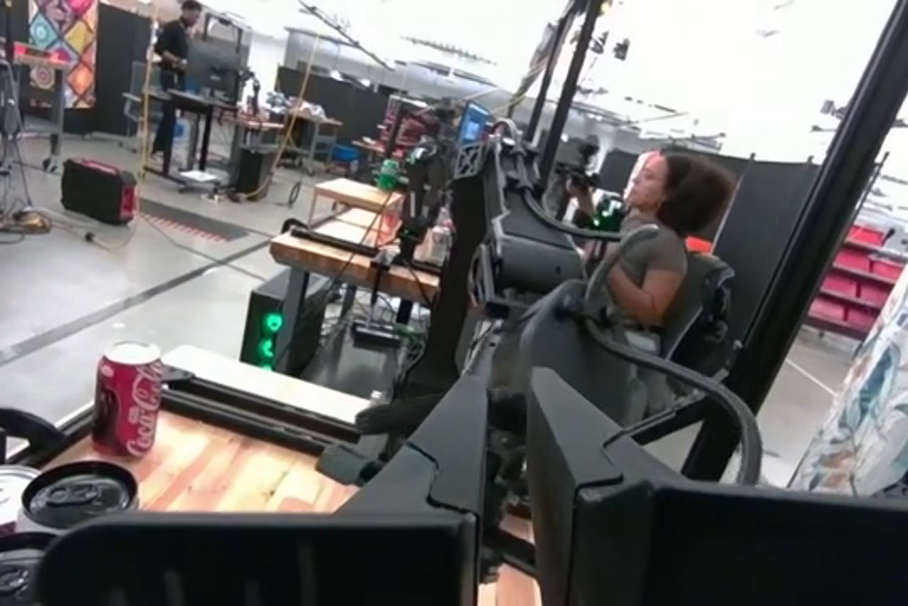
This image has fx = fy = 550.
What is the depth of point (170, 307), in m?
3.134
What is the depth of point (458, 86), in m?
5.096
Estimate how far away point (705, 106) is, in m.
4.530
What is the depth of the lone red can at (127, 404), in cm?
62.2
